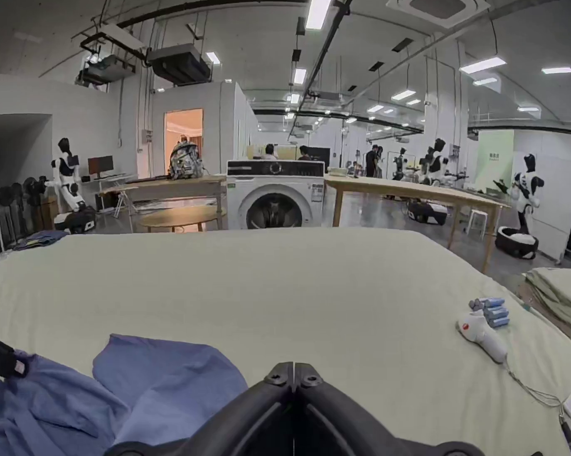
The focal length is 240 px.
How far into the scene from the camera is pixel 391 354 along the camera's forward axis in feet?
1.010

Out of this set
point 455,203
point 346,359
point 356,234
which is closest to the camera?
point 346,359

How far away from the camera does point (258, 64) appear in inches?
295.07

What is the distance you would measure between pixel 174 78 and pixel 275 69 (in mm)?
4216

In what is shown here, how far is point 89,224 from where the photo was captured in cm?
293.4

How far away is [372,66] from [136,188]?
9638 millimetres

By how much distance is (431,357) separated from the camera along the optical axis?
29.1 centimetres

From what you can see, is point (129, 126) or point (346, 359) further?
point (129, 126)

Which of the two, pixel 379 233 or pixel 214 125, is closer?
pixel 379 233

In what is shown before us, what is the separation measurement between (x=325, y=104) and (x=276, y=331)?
9.017 meters

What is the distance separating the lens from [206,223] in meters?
1.685

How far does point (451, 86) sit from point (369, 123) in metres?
3.223

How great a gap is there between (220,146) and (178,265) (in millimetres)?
6005

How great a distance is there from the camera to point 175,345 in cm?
30.5

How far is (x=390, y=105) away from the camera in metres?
7.441

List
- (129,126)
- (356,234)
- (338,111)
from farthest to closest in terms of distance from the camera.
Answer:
1. (338,111)
2. (129,126)
3. (356,234)

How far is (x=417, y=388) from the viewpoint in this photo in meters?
0.237

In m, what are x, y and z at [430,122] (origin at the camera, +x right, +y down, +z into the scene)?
(3.964, -3.111, 5.451)

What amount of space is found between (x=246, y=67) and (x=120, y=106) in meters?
4.803

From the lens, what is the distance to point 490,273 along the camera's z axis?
1850 mm

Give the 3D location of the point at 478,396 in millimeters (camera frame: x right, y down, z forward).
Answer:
(275, 226, 195)

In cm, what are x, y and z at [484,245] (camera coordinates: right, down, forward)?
(301.3, 14.3, 274.4)
